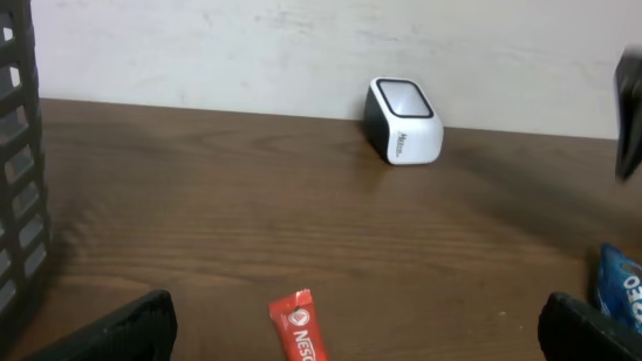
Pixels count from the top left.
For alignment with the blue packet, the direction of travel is right.
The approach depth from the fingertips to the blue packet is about 0.182 m.
